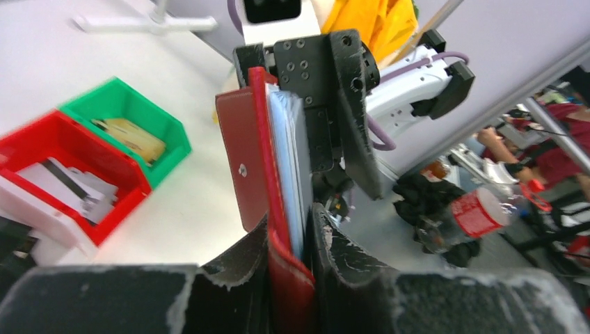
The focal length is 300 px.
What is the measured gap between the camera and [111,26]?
2.219 feet

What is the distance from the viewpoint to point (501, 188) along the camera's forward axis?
732mm

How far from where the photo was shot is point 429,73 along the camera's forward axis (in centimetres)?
40.0

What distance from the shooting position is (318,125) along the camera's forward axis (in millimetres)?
228

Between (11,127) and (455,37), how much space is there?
35.40 inches

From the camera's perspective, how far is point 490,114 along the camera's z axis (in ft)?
2.577

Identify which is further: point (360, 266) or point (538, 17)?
point (538, 17)

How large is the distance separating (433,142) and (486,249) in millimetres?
2589

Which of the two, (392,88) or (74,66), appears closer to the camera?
(392,88)

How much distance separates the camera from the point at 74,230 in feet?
1.272

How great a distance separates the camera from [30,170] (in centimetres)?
44.0

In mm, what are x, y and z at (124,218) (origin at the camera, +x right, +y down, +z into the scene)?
(-272, 79, 465)

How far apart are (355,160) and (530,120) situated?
1019 mm

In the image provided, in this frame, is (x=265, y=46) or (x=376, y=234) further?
(x=376, y=234)

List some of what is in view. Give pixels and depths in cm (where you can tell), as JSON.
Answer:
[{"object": "pale blue-grey leaves", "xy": [286, 153], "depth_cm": 11.1}, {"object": "green bin", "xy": [170, 160], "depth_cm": 54.8}, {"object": "red bin", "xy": [122, 209], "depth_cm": 45.5}, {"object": "card holder", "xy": [236, 132]}]

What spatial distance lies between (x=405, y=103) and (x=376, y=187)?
0.939ft

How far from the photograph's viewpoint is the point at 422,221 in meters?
0.862

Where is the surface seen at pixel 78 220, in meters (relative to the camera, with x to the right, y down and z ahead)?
(-0.289, 0.069, 0.390)
